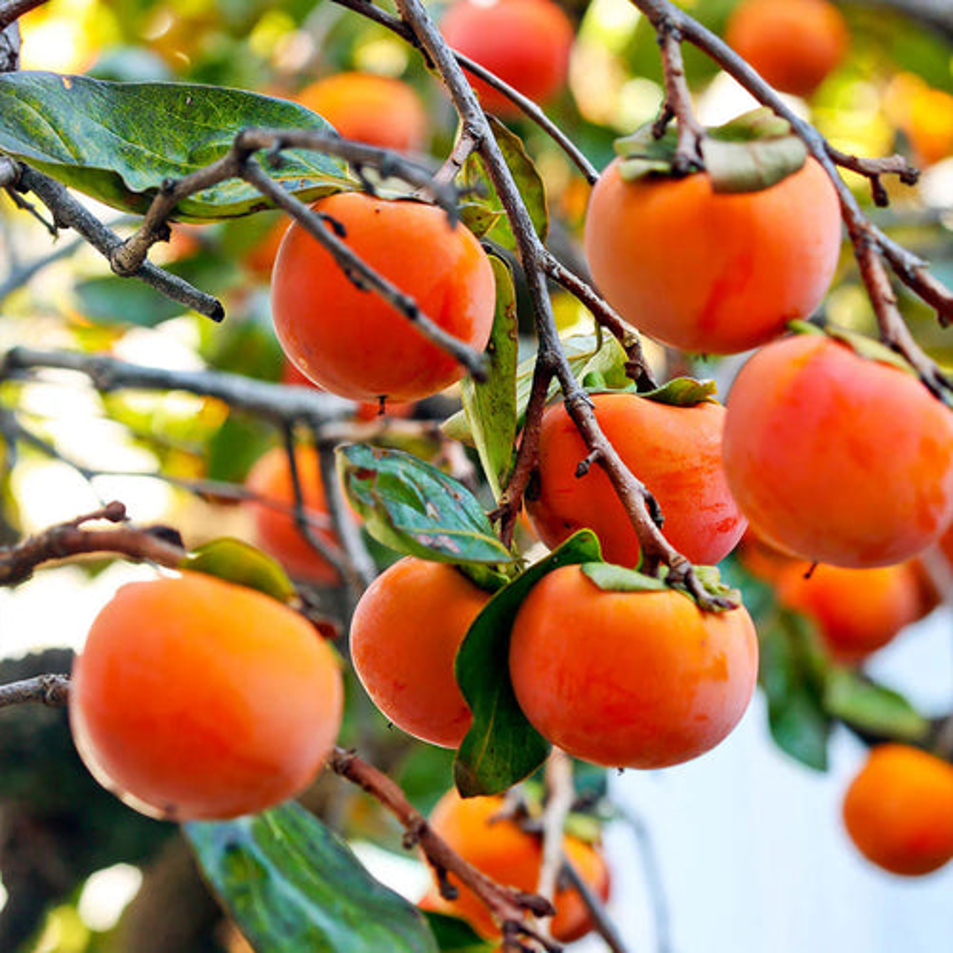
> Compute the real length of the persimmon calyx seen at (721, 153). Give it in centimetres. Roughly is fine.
5 centimetres.
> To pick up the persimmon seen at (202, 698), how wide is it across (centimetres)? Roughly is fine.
7 centimetres.
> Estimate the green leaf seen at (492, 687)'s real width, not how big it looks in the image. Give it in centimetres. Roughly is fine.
4 centimetres.
